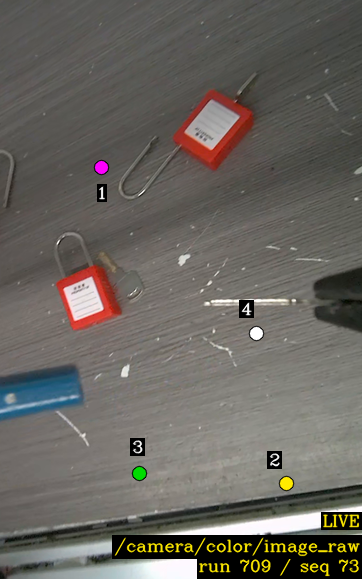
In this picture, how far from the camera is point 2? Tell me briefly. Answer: Measured from the camera, point 2 is 26.3 cm away.
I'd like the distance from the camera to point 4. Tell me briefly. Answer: Seen from the camera, point 4 lies at a depth of 27.6 cm.
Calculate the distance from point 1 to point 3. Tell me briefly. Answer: Point 1 and point 3 are 27.0 cm apart.
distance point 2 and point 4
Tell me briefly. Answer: The distance from point 2 to point 4 is 11.1 cm.
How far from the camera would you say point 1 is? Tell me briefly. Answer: Looking through the camera, point 1 is about 31.6 cm away.
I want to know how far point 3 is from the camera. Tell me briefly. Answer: From where the picture was taken, point 3 is about 28.5 cm away.
